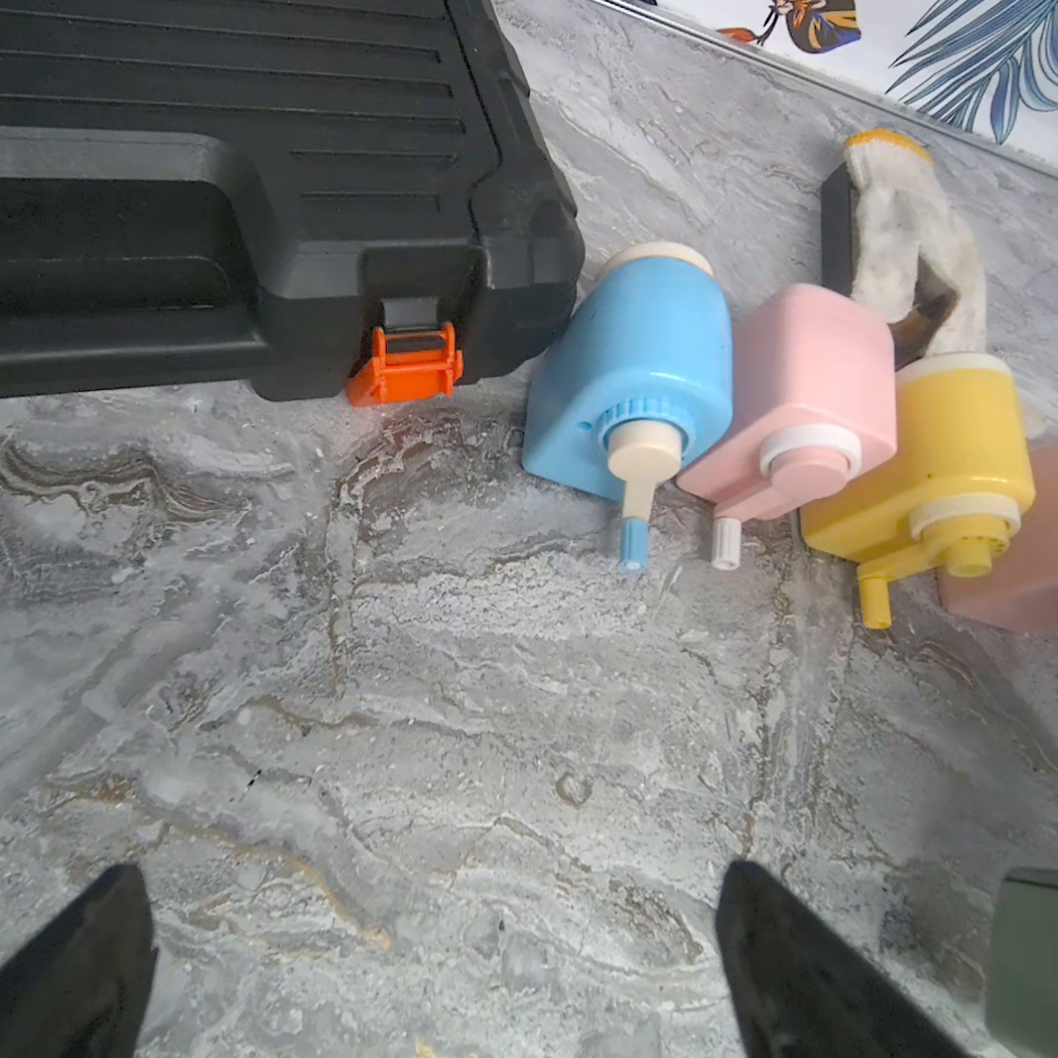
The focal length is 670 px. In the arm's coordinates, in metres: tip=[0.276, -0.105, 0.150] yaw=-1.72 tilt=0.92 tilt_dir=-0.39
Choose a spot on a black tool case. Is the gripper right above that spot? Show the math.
Black tool case: pixel (14, 172)
Spot straight below the gripper: (310, 867)
Gap right in the picture ≈ -0.109 m
Gap up in the picture ≈ 0.177 m
Picture right, in the arm's axes = (cos(yaw), sin(yaw)) = (cos(-1.72), sin(-1.72)) = (-0.149, -0.989)
Picture up, in the arm's axes = (-sin(yaw), cos(yaw)) = (0.989, -0.149)
Move = gap right * picture right + gap up * picture up = -0.109 * (-0.149, -0.989) + 0.177 * (0.989, -0.149) = (0.191, 0.081) m
Goal = tip + move = (0.276, -0.105) + (0.191, 0.081) = (0.467, -0.024) m
Distance to move = sqrt(0.191^2 + 0.081^2) = 0.207 m
Lined up (within 0.02 m)? 0.207 >= 0.02, so no
